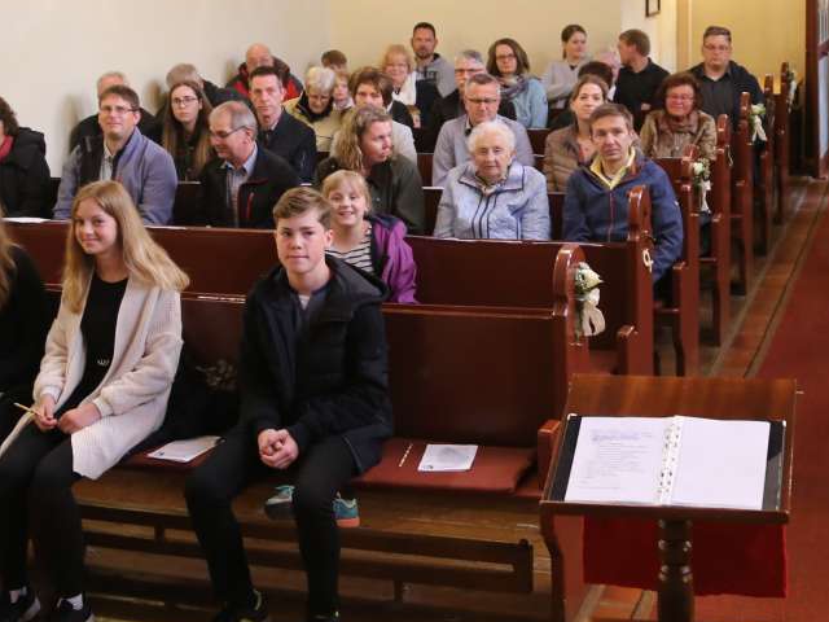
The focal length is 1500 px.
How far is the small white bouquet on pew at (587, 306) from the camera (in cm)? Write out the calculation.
Edges: (581, 261), (587, 342)
Physical size: about 26.8 cm
Size in the image = sqrt((587 - 581)^2 + (342 - 261)^2) = 81 px
Depth = focal length * physical size / size in the image = 1500 * 26.8 / 81 = 496.3 cm
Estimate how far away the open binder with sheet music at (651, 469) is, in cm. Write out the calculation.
Edges: (571, 458), (767, 466)
Physical size: about 31.3 cm
Size in the image = sqrt((767 - 571)^2 + (466 - 458)^2) = 196 px
Depth = focal length * physical size / size in the image = 1500 * 31.3 / 196 = 239.5 cm
